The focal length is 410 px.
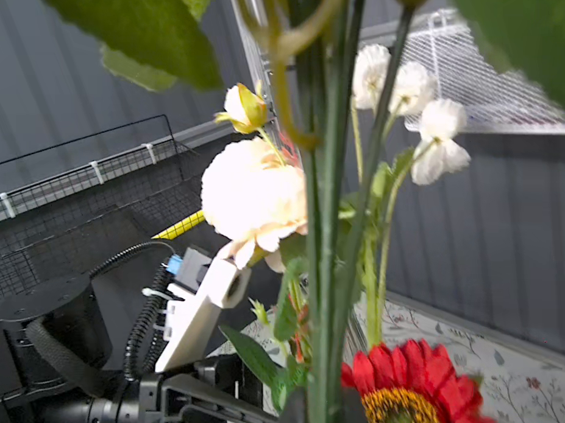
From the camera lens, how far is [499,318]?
655 millimetres

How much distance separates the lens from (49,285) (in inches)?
13.21

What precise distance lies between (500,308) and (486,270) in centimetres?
6.6

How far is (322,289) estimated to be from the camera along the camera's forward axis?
8.2 centimetres

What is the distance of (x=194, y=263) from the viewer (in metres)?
0.327

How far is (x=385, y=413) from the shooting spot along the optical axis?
0.729ft

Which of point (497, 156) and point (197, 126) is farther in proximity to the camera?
point (197, 126)

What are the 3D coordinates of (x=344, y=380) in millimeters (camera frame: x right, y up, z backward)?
(37, -90, -242)

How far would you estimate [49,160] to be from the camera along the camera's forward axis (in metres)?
0.674

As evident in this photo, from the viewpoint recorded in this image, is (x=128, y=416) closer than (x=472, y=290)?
Yes

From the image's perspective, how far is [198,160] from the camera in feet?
2.628

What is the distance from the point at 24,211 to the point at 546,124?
699mm

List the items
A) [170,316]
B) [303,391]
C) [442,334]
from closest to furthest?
[303,391]
[170,316]
[442,334]

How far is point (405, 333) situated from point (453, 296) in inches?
4.27

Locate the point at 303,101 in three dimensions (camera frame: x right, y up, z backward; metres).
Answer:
(0.004, 0.018, -0.069)

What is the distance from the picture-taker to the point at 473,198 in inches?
23.64

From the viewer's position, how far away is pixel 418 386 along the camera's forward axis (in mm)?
230

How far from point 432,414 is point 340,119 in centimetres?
19.7

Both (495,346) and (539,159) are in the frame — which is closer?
(539,159)

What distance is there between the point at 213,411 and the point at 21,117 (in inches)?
22.49

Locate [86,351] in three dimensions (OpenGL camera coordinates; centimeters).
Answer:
(-13.7, -9.2, -31.9)

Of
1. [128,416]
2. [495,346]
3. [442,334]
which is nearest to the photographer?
[128,416]

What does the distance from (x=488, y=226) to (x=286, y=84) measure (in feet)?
2.027
